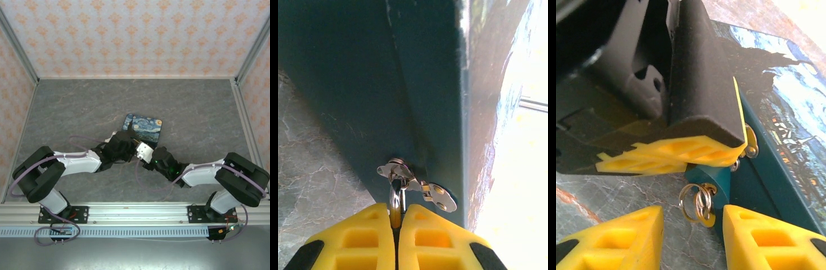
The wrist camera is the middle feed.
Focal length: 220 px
Please report the distance between the fingertips and the blue box near [385, 84]. No need to be exact.

About 6 centimetres

Which direction along the image's vertical axis must the gripper shift to point at the metal hasp near [414, 182]?

Up

